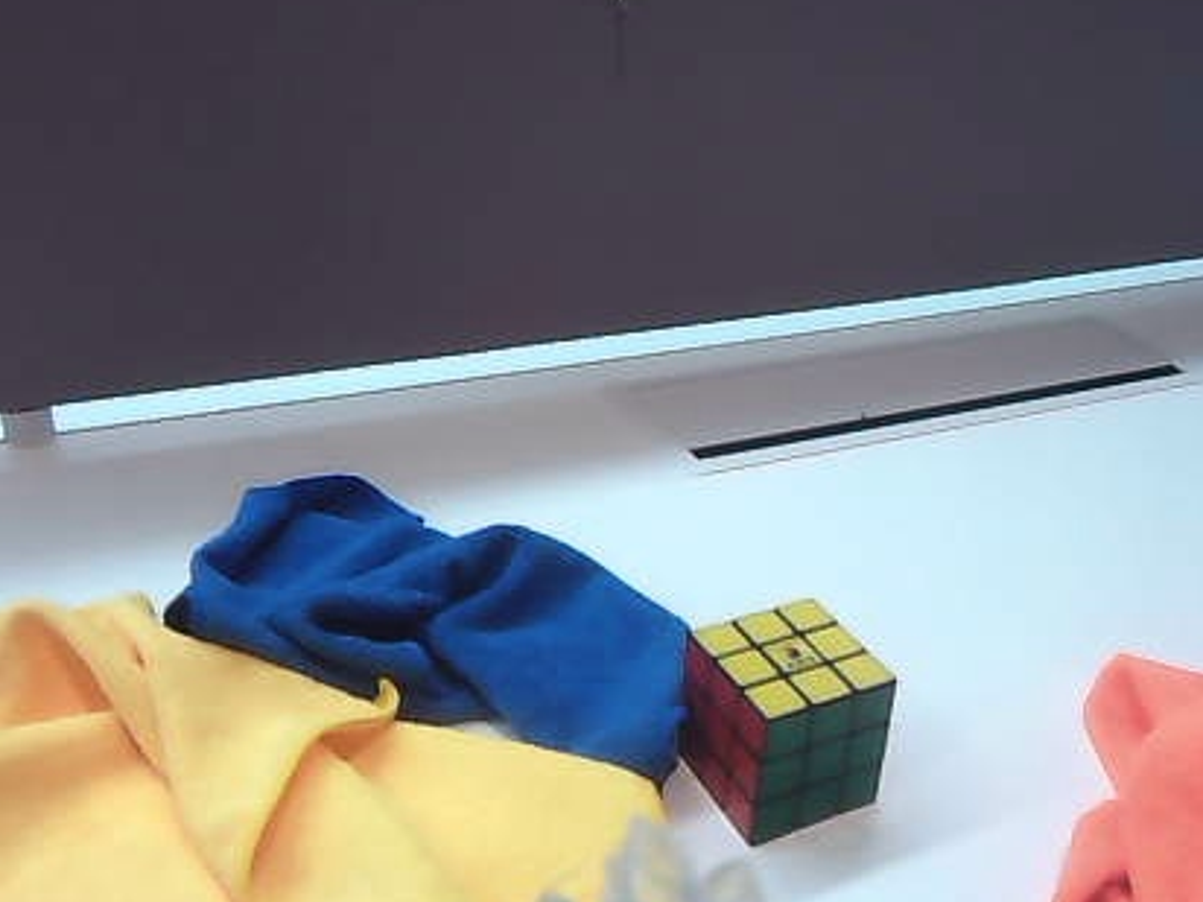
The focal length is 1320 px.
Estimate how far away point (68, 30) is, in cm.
59.8
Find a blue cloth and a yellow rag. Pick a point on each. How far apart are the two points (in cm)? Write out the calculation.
Blue cloth: at (421, 602), depth ≈ 53.3 cm
Yellow rag: at (144, 812), depth ≈ 45.7 cm
Gap across the image ≈ 10.0 cm
Depth gap = 53.3 - 45.7 = 7.6 cm
Total distance = √(gap across the image² + depth gap²) = √(10.0² + 7.6²) = 12.6 cm
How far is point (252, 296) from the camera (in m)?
0.696
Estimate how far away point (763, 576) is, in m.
0.632
